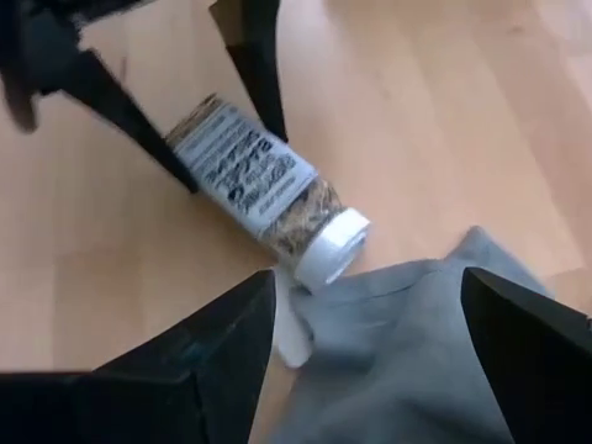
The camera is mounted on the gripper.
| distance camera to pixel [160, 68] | 27.8 centimeters. |
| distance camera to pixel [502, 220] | 21.6 centimeters. |
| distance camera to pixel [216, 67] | 27.4 centimeters. |
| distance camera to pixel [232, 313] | 7.9 centimeters. |
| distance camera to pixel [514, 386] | 7.7 centimeters. |
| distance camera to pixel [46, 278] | 22.8 centimeters. |
